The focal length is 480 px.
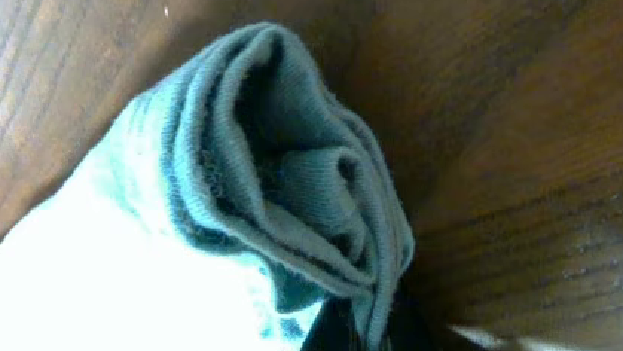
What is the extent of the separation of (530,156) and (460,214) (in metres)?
0.02

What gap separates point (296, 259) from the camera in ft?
0.26

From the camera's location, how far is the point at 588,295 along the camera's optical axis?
7.1 cm

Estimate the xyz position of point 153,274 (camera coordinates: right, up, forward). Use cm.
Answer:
(-3.6, -2.3, 11.9)

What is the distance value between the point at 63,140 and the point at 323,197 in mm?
101

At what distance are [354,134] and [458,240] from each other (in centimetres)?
2.5

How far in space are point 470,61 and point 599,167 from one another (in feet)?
0.07

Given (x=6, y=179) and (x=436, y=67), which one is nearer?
(x=436, y=67)

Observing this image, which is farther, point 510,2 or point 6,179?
point 6,179

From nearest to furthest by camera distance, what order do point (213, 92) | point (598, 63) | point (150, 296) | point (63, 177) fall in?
point (598, 63) < point (213, 92) < point (150, 296) < point (63, 177)

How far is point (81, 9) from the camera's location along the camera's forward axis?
0.11 metres

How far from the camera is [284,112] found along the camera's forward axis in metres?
0.08

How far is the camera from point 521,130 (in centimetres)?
6.4

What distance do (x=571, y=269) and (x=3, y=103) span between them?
0.16 metres

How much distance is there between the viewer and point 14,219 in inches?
7.95

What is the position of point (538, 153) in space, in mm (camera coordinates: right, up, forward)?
(32, 3, 65)

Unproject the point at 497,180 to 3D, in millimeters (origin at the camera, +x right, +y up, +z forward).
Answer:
(28, -1, 71)

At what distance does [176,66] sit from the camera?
0.332ft

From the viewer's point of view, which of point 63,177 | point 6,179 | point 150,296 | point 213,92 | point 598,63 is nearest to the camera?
point 598,63

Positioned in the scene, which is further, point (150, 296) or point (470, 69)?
point (150, 296)

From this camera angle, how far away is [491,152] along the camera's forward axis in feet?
0.23

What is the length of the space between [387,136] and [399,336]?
0.101ft

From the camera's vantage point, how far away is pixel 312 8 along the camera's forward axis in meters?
0.07
